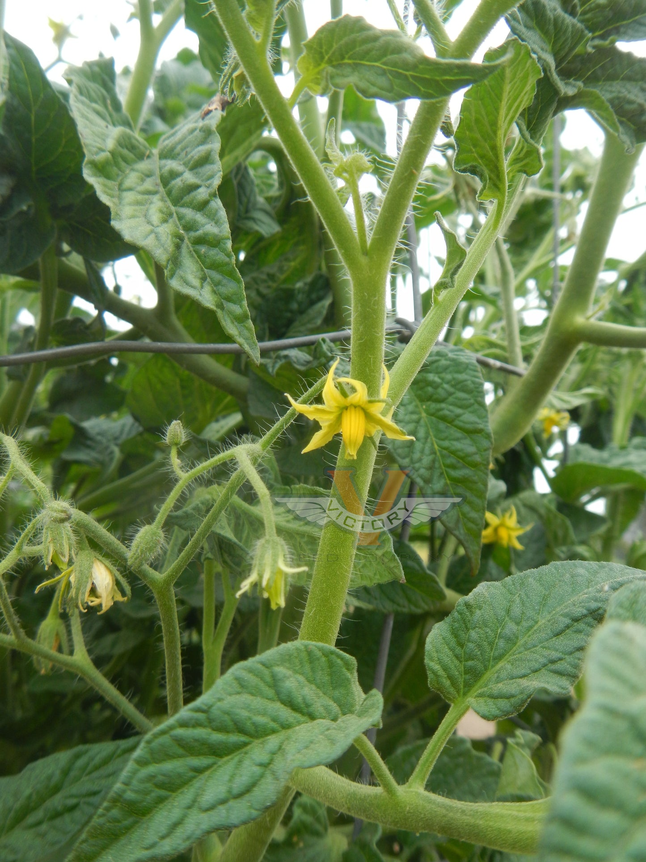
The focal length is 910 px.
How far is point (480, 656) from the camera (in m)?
0.188
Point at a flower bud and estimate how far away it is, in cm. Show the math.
Location: (270, 571)
Edges: (271, 609), (275, 535)
Size in the image = √((275 − 271)² + (609 − 535)²) = 74 px
True size ≈ 1.4 cm
Distance = focal length × true size / size in the image = 910 × 1.4 / 74 = 17.2 cm
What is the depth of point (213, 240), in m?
0.185
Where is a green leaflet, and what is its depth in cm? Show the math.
Location: (163, 197)
Edges: (82, 65), (258, 359)
Size in the image = √((258 − 82)² + (359 − 65)²) = 343 px
True size ≈ 7.4 cm
Distance = focal length × true size / size in the image = 910 × 7.4 / 343 = 19.6 cm
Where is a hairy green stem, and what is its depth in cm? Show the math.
Location: (428, 810)
Edges: (291, 784), (539, 831)
Size in the image = √((539 − 291)² + (831 − 784)²) = 252 px
True size ≈ 4.8 cm
Distance = focal length × true size / size in the image = 910 × 4.8 / 252 = 17.3 cm
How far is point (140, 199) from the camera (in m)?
0.200
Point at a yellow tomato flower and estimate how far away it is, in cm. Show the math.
Location: (349, 414)
Edges: (292, 406), (412, 437)
Size in the image = √((412 − 292)² + (437 − 406)²) = 124 px
True size ≈ 2.5 cm
Distance = focal length × true size / size in the image = 910 × 2.5 / 124 = 18.3 cm
